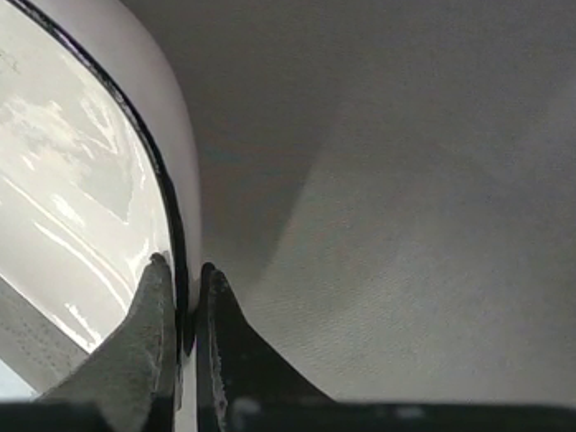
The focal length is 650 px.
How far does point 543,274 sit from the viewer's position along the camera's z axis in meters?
0.159

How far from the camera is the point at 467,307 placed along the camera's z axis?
0.173m

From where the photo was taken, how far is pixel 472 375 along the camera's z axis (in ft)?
0.591

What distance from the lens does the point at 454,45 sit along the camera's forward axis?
14.6 centimetres

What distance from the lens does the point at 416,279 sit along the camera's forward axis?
0.578ft

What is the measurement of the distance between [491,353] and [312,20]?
9.6 centimetres

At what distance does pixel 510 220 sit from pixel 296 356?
83 millimetres

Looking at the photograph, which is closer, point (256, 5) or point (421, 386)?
point (256, 5)

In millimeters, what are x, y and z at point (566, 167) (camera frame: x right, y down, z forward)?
(59, -11, 147)

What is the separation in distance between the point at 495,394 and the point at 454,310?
0.026 metres

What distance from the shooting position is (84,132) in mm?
180

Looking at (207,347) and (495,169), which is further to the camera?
(495,169)

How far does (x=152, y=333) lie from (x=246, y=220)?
9.6 centimetres

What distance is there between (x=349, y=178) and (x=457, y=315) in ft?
0.148

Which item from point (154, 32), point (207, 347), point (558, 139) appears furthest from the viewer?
point (154, 32)

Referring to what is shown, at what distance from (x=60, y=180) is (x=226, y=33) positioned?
0.069 meters

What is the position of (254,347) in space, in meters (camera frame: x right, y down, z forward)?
(-0.005, 0.020, 0.098)

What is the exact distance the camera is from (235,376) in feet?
0.280

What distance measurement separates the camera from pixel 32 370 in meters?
0.290

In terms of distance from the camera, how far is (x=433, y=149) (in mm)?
159

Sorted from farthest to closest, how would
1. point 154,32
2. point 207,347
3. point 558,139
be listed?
point 154,32, point 558,139, point 207,347

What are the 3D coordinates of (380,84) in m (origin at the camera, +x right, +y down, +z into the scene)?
(0.022, -0.032, 0.158)
